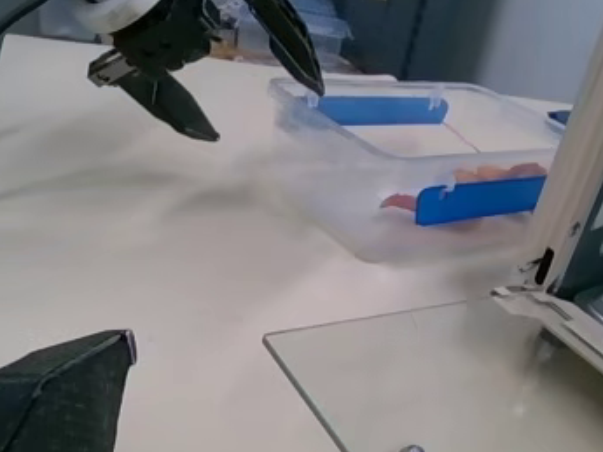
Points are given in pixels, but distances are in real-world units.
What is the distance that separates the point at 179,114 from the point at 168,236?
8.0 cm

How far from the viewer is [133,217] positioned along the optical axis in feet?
1.33

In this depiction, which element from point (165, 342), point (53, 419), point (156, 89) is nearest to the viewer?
point (53, 419)

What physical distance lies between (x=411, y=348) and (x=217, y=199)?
173 mm

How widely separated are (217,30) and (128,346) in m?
0.30

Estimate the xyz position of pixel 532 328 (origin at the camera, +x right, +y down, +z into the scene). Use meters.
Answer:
(0.124, 0.055, 0.362)

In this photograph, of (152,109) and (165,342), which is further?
(152,109)

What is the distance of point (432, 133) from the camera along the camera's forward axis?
2.105ft

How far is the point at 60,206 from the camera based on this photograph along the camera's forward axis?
403 millimetres

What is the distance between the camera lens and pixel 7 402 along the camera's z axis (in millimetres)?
71

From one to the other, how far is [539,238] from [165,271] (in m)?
0.19

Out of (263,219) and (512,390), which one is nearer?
(512,390)

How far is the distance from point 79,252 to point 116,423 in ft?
0.93

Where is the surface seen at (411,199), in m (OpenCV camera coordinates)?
(0.060, -0.014, 0.379)

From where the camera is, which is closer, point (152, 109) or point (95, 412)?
point (95, 412)

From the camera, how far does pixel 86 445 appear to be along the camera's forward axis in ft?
0.27

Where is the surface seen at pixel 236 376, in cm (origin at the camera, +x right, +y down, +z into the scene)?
(-2.7, 6.3, 28.8)

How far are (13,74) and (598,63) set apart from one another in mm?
440

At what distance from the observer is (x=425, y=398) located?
29.1cm

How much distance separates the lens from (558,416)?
0.29 meters

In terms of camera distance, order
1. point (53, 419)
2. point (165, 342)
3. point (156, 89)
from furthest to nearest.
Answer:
point (156, 89) → point (165, 342) → point (53, 419)

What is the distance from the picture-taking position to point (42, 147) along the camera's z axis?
1.523ft

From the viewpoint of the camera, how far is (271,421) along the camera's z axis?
0.27 meters
